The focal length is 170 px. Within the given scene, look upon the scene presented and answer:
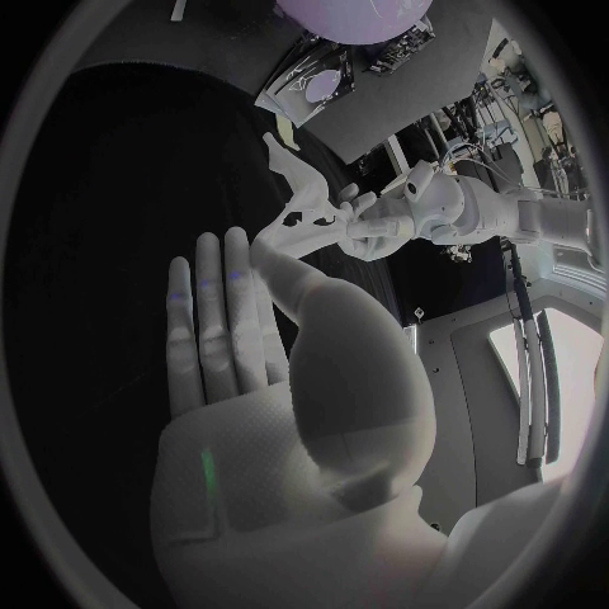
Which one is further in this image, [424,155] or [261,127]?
[424,155]

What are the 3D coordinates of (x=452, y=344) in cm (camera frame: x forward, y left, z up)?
(162.4, -191.6, -41.4)

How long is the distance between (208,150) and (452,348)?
261.2 centimetres

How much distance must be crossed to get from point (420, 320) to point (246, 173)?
2884 millimetres

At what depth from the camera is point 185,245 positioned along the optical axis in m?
0.37

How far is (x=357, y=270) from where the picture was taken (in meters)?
1.26

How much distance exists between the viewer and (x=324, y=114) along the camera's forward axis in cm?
34.5

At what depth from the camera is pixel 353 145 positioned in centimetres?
51.2

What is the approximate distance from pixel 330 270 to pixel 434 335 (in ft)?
6.87

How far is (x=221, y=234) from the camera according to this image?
0.46 metres

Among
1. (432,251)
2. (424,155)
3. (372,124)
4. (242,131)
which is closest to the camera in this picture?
(372,124)

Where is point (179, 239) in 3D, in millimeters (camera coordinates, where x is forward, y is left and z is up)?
(362, 306, 131)

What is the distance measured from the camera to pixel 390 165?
207.7 cm

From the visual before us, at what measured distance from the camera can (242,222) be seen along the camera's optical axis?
0.53 metres

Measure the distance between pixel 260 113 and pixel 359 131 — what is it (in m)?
0.62

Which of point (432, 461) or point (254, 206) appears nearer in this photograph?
point (254, 206)

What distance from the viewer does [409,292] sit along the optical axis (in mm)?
2390

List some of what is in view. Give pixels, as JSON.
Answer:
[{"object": "mask", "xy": [300, 211]}]
